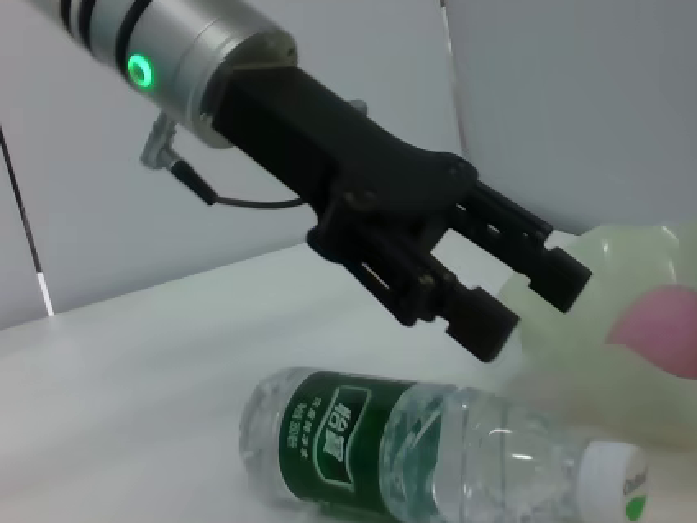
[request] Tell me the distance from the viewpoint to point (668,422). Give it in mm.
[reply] I'd say 443 millimetres.
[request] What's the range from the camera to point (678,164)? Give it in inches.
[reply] Looks like 26.3 inches.
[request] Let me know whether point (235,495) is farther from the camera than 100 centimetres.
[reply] No
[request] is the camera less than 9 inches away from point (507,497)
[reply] No
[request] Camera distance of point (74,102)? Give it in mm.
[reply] 819 millimetres or so.
